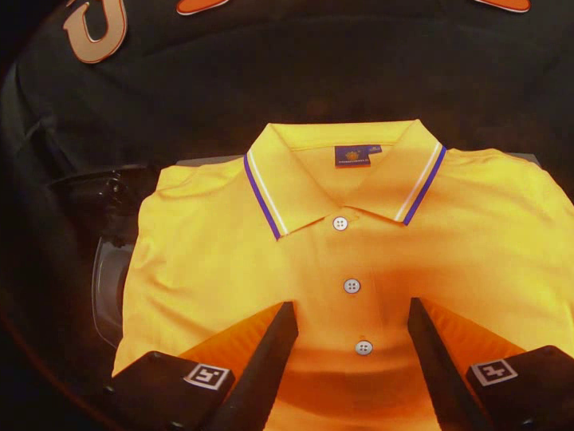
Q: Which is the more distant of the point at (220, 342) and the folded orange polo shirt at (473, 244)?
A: folded orange polo shirt at (473, 244)
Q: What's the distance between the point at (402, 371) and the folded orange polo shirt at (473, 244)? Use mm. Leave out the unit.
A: 114
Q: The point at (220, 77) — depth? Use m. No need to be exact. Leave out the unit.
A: 0.48
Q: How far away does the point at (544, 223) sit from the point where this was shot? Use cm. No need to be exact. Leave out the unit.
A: 14
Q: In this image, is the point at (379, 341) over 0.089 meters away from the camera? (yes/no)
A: Yes
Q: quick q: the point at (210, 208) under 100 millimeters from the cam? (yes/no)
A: No
